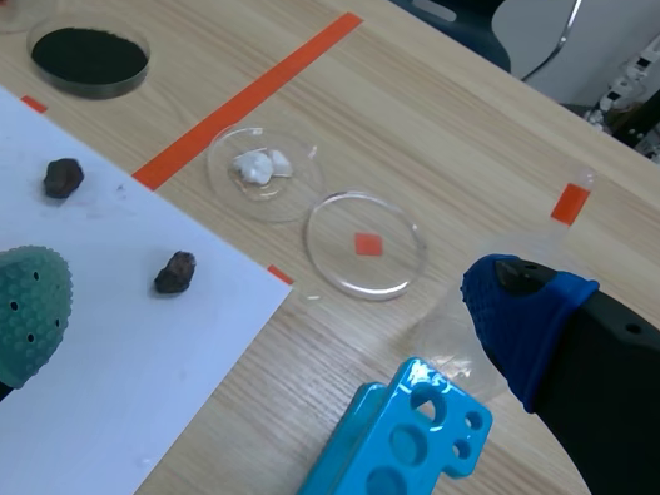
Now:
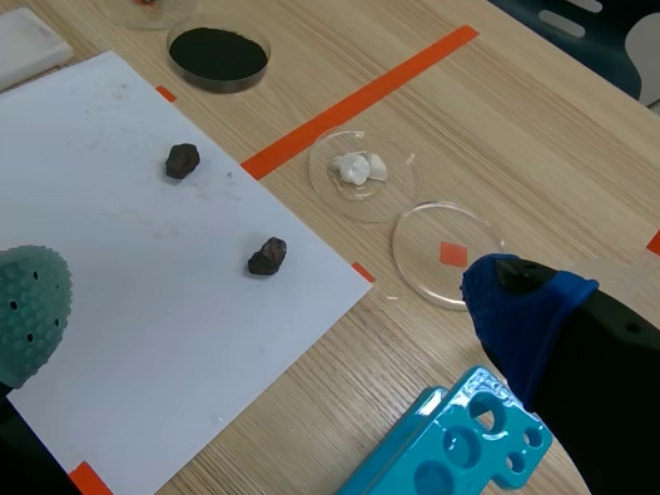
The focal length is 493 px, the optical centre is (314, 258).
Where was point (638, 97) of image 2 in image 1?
[512, 74]
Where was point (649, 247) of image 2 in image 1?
[553, 215]
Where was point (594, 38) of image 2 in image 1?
[464, 21]
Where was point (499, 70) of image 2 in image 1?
[387, 56]
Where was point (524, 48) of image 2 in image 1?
[407, 32]
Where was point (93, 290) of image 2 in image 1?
out of view
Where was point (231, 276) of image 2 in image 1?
[138, 299]
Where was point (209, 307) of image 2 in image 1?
[117, 338]
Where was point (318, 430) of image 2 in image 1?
[256, 451]
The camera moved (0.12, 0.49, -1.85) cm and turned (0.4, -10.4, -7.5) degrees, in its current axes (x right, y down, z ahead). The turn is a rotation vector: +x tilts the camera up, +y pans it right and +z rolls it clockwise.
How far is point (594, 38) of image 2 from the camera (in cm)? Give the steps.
Same point in image 1: (464, 21)
Lens distortion: small
Corrected for the turn = (464, 21) rotated by (-0.4, 10.4, 7.5) degrees = (601, 35)
Parallax in x = 601 - 594 = 7 px, too small to triangulate
Depth ≈ 110.8 cm
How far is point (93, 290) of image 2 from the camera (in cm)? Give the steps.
Same point in image 1: out of view, so can't triangulate
Depth ≈ 30.7 cm
